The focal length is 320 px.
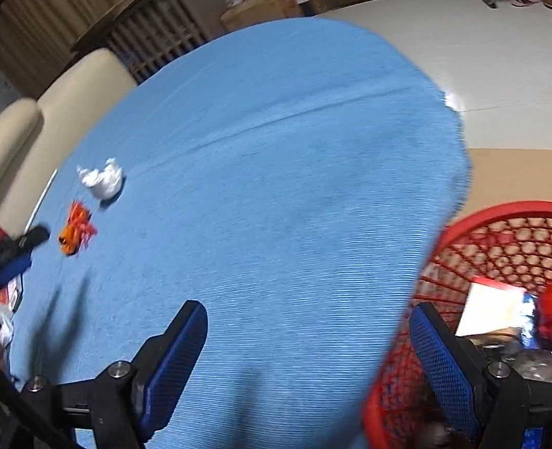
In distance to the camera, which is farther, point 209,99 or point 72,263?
point 209,99

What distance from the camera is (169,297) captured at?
0.790 ft

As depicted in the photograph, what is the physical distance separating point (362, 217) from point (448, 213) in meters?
0.06

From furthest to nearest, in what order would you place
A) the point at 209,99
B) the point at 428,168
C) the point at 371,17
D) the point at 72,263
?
the point at 371,17
the point at 209,99
the point at 72,263
the point at 428,168

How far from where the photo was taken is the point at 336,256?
0.19 meters

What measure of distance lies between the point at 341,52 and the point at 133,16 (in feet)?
6.91

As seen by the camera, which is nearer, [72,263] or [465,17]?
[72,263]

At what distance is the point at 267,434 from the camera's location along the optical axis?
147mm

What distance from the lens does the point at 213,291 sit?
0.727ft

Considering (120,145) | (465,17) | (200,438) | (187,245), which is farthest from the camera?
(465,17)

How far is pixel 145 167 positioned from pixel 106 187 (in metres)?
0.06

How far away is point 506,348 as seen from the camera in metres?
0.17

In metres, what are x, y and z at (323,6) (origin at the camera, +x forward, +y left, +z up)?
(2.071, -0.336, 1.724)

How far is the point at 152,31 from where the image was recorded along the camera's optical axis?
1.79 metres

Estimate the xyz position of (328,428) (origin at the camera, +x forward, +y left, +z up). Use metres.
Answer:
(0.139, -0.025, -0.106)

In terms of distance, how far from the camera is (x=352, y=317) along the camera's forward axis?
6.46 inches

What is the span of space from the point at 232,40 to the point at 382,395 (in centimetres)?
63.9

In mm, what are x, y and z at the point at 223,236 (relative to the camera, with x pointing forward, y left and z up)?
(248, 42, -9)

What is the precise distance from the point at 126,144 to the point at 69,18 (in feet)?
10.59

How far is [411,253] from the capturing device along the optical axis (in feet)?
0.56

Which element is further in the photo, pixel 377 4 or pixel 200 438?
pixel 377 4

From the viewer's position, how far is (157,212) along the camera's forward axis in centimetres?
31.6

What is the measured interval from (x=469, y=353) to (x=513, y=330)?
0.561 feet
